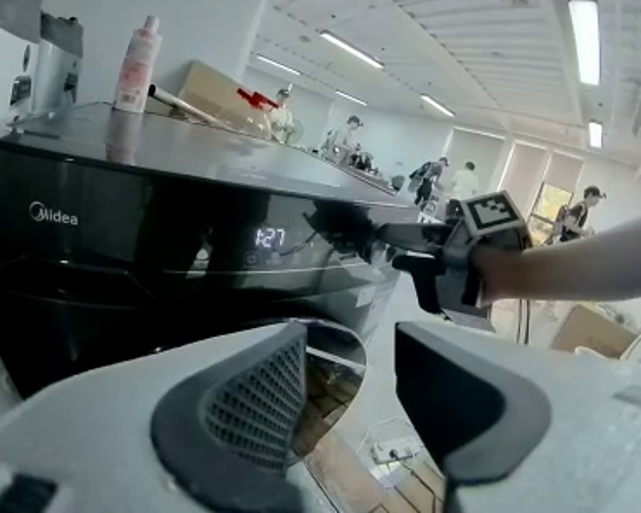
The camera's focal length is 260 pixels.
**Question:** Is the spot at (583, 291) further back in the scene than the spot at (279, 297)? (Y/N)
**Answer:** N

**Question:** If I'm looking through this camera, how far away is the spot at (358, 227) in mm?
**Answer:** 359

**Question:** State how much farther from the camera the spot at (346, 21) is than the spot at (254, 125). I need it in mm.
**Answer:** 1700

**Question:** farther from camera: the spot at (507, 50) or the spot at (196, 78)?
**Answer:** spot at (507, 50)

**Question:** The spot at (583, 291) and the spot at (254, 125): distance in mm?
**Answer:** 1090

